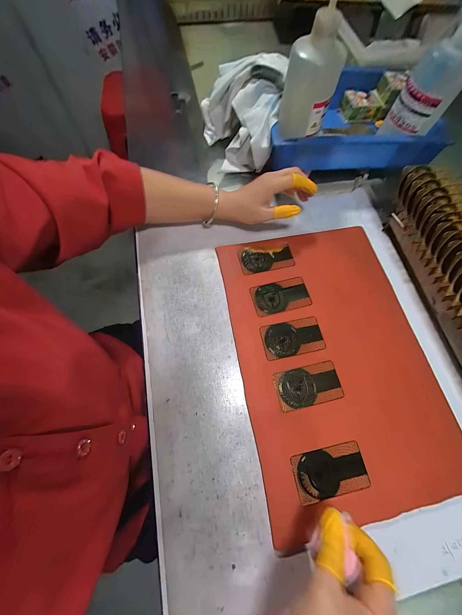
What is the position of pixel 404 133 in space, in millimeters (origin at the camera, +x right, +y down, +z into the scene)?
(273, -274, 359)

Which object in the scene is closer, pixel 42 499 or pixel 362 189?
pixel 42 499

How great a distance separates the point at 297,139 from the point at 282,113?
6.6cm

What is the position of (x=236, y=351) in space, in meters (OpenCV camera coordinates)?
(0.007, 0.062, 0.317)

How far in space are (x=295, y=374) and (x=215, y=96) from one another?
501 millimetres

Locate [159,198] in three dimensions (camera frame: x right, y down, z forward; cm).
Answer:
(-10.4, -15.9, 33.0)

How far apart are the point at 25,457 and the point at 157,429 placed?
0.143 meters

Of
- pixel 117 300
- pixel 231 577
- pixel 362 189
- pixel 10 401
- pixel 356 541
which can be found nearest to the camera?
pixel 10 401

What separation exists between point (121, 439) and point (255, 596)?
0.212 metres

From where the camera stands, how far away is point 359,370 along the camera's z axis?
0.326 meters

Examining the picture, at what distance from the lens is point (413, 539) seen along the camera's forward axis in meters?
0.255

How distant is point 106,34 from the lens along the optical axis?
3.643 feet

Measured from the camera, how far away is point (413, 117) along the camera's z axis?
34.9 centimetres

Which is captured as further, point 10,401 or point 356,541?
point 356,541

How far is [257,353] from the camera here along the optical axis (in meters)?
0.313

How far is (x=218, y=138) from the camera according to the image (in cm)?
46.8

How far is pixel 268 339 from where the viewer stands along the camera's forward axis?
1.042 ft

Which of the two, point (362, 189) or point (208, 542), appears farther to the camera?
point (362, 189)

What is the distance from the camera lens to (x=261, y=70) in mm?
357

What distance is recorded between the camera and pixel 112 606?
0.839m

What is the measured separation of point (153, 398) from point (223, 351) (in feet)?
0.354

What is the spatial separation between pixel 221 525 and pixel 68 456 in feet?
0.612

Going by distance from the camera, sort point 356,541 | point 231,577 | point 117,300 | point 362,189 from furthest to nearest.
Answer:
point 117,300, point 362,189, point 231,577, point 356,541
